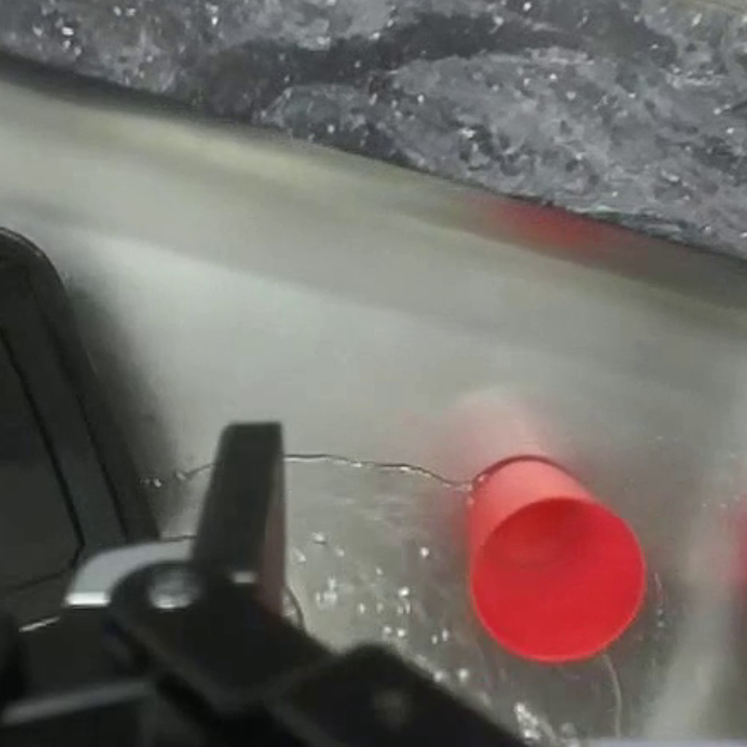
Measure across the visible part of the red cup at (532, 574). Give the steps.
Real size ~ 7.7 cm
Edges: (484, 630), (597, 499)
Size in the image = sqrt((597 - 484)**2 + (630 - 499)**2) = 173 px
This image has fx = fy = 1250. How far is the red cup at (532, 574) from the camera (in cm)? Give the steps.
Distance = focal length * real size / size in the image = 1250 * 7.7 / 173 = 55.6 cm
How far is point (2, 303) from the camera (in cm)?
57.5
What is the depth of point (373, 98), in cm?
43.7
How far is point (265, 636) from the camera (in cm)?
10.8
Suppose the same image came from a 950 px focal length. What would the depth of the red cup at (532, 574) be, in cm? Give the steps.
Distance = focal length * real size / size in the image = 950 * 7.7 / 173 = 42.3 cm
